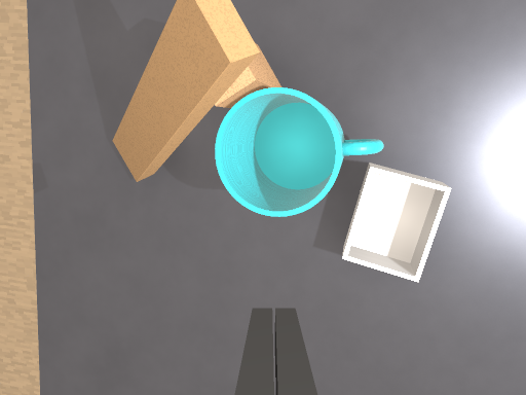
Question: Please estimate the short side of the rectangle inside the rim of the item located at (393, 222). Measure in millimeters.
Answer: 59 mm

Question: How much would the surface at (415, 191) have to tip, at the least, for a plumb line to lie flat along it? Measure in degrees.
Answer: 90 deg

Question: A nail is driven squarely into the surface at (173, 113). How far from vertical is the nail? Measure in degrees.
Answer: 44 deg

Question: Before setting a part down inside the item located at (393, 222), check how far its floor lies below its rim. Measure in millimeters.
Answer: 37 mm

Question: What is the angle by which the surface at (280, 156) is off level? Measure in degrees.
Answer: 0 deg

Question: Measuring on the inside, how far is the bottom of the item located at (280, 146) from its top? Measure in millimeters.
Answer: 106 mm

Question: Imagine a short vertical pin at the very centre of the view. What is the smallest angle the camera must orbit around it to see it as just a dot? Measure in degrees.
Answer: 16 deg

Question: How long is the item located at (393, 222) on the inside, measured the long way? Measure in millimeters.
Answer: 77 mm

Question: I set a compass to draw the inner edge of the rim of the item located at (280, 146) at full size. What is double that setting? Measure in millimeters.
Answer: 85 mm

